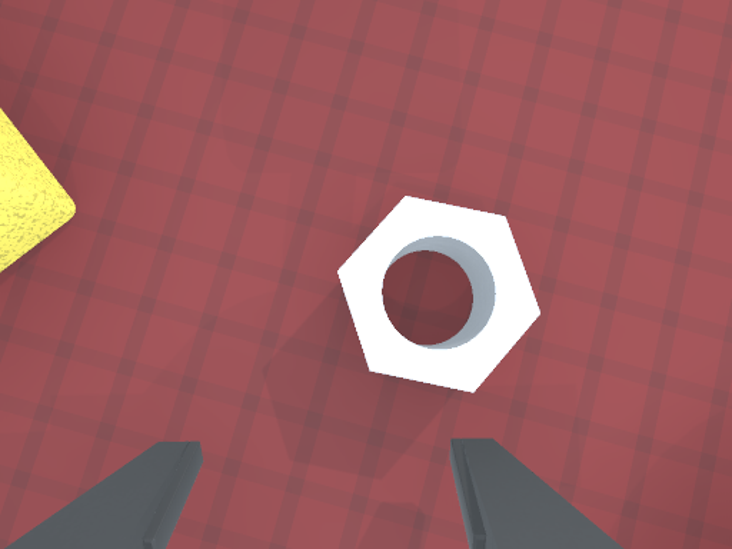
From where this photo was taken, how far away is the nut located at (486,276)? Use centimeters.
I'd estimate 10.6 cm.
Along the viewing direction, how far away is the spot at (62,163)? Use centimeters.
I'd estimate 12.4 cm.
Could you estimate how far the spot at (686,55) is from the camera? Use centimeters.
About 12.9 cm.
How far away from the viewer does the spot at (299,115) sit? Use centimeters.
Close to 12.6 cm.
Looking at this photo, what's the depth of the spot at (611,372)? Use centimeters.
Approximately 12.0 cm.
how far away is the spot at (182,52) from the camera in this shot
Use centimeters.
Estimated at 12.8 cm.
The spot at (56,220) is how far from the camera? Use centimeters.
Close to 11.7 cm.
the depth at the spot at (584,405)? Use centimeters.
Roughly 11.9 cm from the viewpoint.
